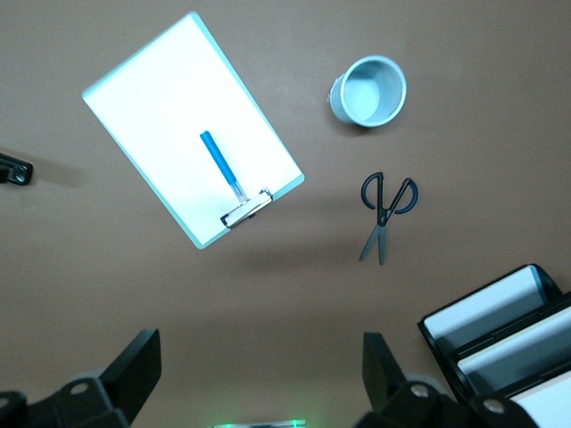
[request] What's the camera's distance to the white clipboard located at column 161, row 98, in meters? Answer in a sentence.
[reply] Looking through the camera, the white clipboard located at column 161, row 98 is about 0.544 m away.
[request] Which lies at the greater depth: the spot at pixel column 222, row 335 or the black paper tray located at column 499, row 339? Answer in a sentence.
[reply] Checking the spot at pixel column 222, row 335 against the black paper tray located at column 499, row 339, the farther from the camera turns out to be the spot at pixel column 222, row 335.
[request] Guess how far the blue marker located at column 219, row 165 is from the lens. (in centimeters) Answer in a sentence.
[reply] The blue marker located at column 219, row 165 has a depth from the camera of 55.6 cm.
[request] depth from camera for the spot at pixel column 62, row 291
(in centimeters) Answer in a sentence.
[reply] The camera sees the spot at pixel column 62, row 291 at a depth of 60.8 cm.
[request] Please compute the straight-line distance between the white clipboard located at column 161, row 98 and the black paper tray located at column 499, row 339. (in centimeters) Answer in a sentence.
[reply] The Euclidean distance from the white clipboard located at column 161, row 98 to the black paper tray located at column 499, row 339 measures 65.2 cm.
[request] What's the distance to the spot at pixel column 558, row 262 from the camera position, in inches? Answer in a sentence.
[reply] Measured from the camera, the spot at pixel column 558, row 262 is 24.9 in away.
